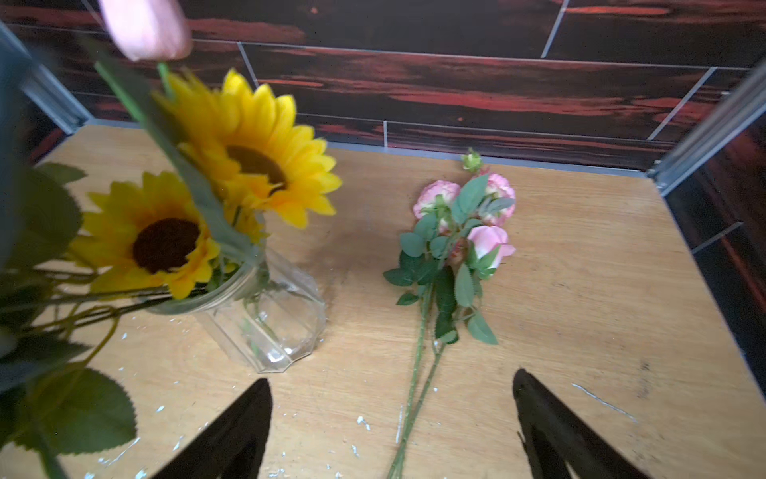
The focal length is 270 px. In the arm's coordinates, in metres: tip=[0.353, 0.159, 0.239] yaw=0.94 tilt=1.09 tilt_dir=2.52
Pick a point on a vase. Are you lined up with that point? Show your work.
Vase: pixel (261, 315)
Going straight down, the gripper lands at: (391, 426)
Gap right in the image ~ -0.118 m
Gap up in the image ~ 0.075 m
Image right, in the arm's axes = (cos(yaw), sin(yaw)) = (cos(0.94), sin(0.94)) = (0.590, 0.808)
Image up, in the arm's axes = (-sin(yaw), cos(yaw)) = (-0.808, 0.590)
Move = gap right * image right + gap up * image up = -0.118 * (0.590, 0.808) + 0.075 * (-0.808, 0.590) = (-0.130, -0.051) m
Goal = tip + move = (0.353, 0.159) + (-0.130, -0.051) = (0.223, 0.108) m
Length of the move = sqrt((-0.130)**2 + (-0.051)**2) = 0.140 m
Lined up (within 0.02 m)? 0.140 >= 0.02, so no
